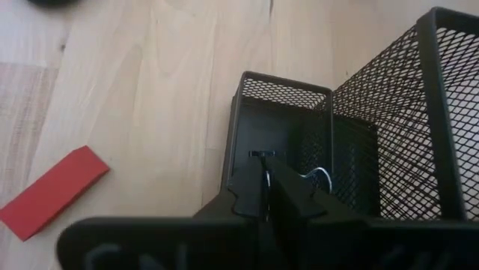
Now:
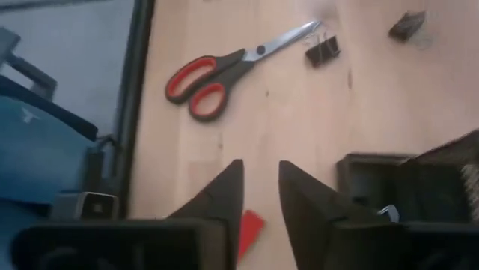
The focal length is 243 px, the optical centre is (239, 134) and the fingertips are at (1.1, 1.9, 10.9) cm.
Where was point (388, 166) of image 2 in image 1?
[296, 108]
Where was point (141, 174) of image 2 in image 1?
out of view
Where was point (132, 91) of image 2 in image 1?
out of view
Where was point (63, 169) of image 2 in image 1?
out of view
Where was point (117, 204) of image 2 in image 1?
out of view
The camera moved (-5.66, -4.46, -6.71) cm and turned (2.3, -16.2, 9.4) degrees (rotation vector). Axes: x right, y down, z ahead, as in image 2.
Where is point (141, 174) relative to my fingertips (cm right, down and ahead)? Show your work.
Match in image 1: out of view, so can't triangulate
Depth: about 24.3 cm
Right of the camera = (x - centre x) * depth / focal length = (141 - 239) * 24.3 / 243 = -9.8 cm
Down from the camera = (y - centre y) * depth / focal length = (174 - 134) * 24.3 / 243 = 4.0 cm
From the fingertips = (right, down, depth) - fingertips = (-9.8, 4.0, 24.3) - (1.1, 1.9, 10.9) = (-10.9, 2.1, 13.4) cm
If I closed now, would that point be between the fingertips? no
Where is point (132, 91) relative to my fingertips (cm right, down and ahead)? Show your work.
Match in image 1: out of view, so can't triangulate
Depth: about 27.2 cm
Right of the camera = (x - centre x) * depth / focal length = (132 - 239) * 27.2 / 243 = -12.0 cm
Down from the camera = (y - centre y) * depth / focal length = (91 - 134) * 27.2 / 243 = -4.8 cm
From the fingertips = (right, down, depth) - fingertips = (-12.0, -4.8, 27.2) - (1.1, 1.9, 10.9) = (-13.1, -6.7, 16.3) cm
If I closed now, would that point be between the fingertips? no
